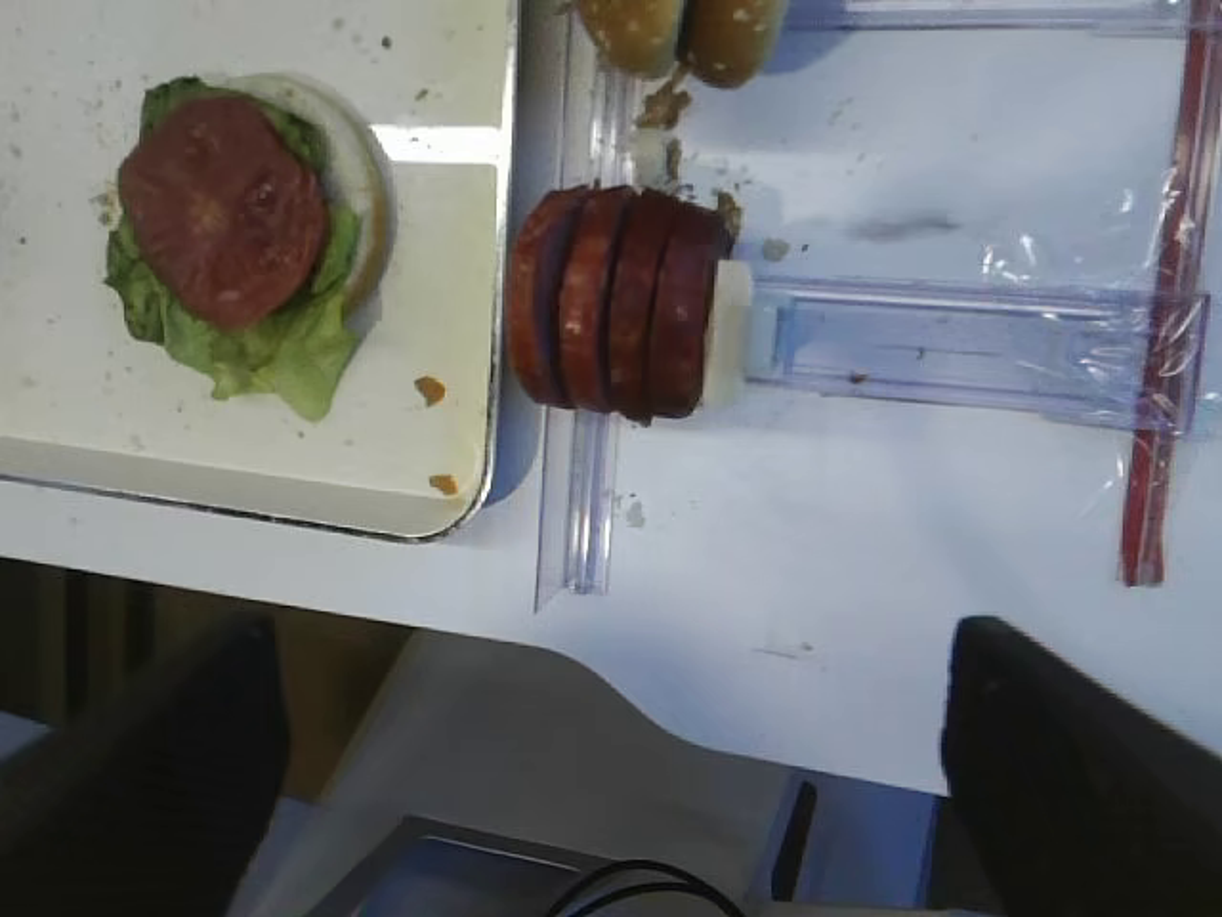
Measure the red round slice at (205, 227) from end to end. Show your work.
Real span ≈ 5.9 cm
Edges: (155, 270), (290, 155)
Span in pixels = √((290 − 155)² + (270 − 155)²) = 177 px
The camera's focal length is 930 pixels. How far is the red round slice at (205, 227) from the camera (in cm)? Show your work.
Depth = focal length × real span ÷ span in pixels = 930 × 5.9 ÷ 177 = 31.0 cm
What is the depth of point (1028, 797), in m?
0.10
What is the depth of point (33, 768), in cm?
8.2
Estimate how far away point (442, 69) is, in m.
0.31
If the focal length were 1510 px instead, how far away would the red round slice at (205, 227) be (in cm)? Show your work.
Depth = focal length × real span ÷ span in pixels = 1510 × 5.9 ÷ 177 = 50.3 cm
